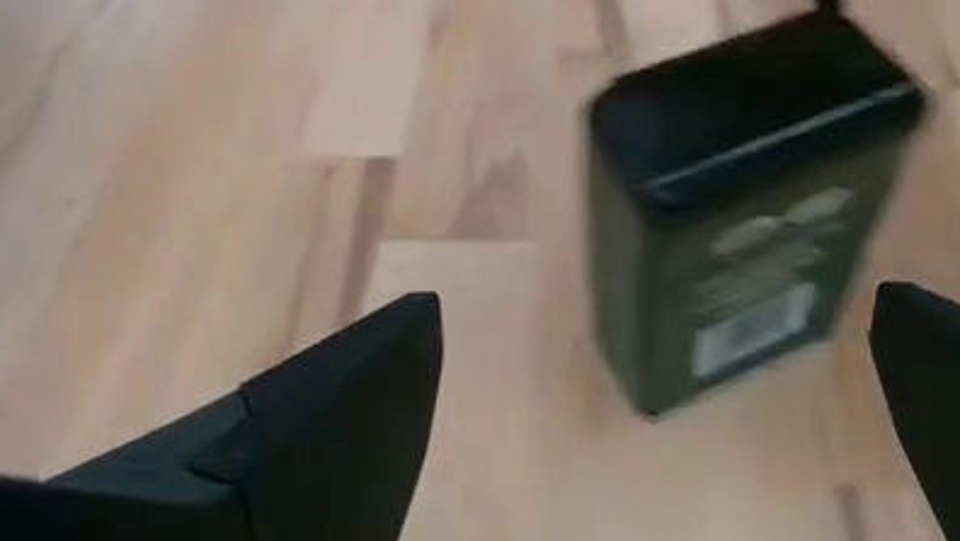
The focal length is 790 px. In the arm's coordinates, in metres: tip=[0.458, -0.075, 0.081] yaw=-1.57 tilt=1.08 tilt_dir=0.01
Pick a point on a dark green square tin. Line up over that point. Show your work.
Dark green square tin: pixel (752, 134)
Going straight down, the gripper lands at: (641, 530)
Error right in the picture ≈ 0.017 m
Error up in the picture ≈ 0.035 m
Picture right, in the arm's axes = (cos(yaw), sin(yaw)) = (cos(-1.57), sin(-1.57)) = (0.001, -1.000)
Picture up, in the arm's axes = (-sin(yaw), cos(yaw)) = (1.000, 0.001)
Move = error right × picture right + error up × picture up = 0.017 × (0.001, -1.000) + 0.035 × (1.000, 0.001) = (0.035, -0.017) m
New position = tip + move = (0.458, -0.075) + (0.035, -0.017) = (0.493, -0.092) m
Length of the move = √(0.035² + (-0.017)²) = 0.039 m
Lined up before the move (within 0.02 m)? 0.039 ≥ 0.02, so no
